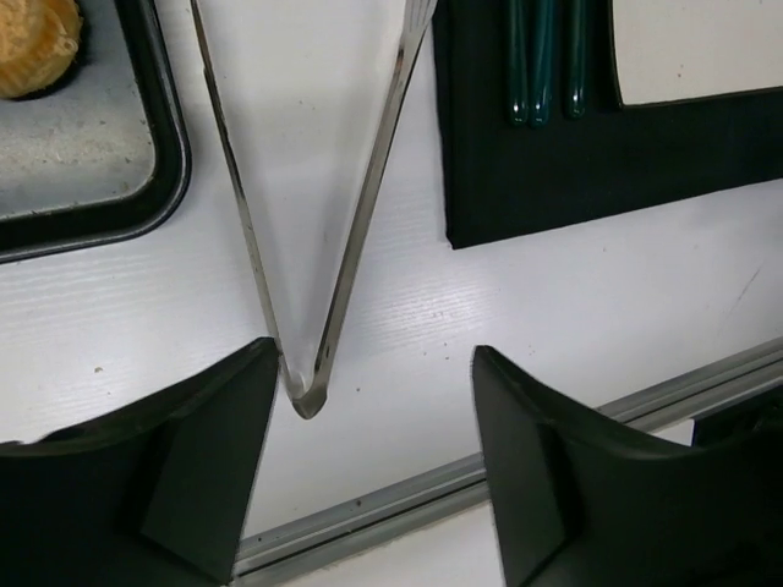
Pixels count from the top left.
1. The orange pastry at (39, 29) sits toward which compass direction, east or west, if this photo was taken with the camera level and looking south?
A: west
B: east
B
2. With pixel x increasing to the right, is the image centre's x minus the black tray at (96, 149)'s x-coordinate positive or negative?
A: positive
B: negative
A
